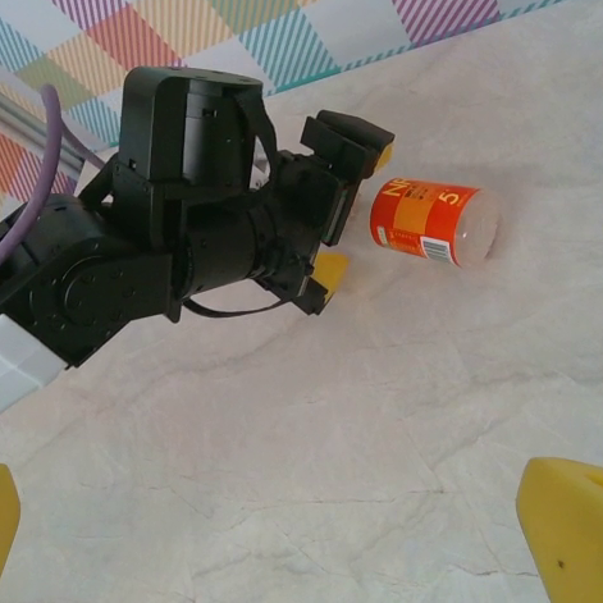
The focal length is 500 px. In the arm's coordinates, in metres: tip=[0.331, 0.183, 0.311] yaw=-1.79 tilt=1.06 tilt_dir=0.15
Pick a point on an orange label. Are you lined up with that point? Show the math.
Orange label: at (418, 218)
Spot straight below the gripper: (524, 540)
Gap right in the picture ≈ -0.013 m
Gap up in the picture ≈ 0.214 m
Picture right, in the arm's axes = (cos(yaw), sin(yaw)) = (cos(-1.79), sin(-1.79)) = (-0.217, -0.976)
Picture up, in the arm's axes = (-sin(yaw), cos(yaw)) = (0.976, -0.217)
Move = gap right × picture right + gap up × picture up = -0.013 × (-0.217, -0.976) + 0.214 × (0.976, -0.217) = (0.212, -0.034) m
Goal = tip + move = (0.331, 0.183) + (0.212, -0.034) = (0.543, 0.149) m
Length of the move = √(0.212² + (-0.034)²) = 0.215 m
Lined up (within 0.02 m)? 0.215 ≥ 0.02, so no
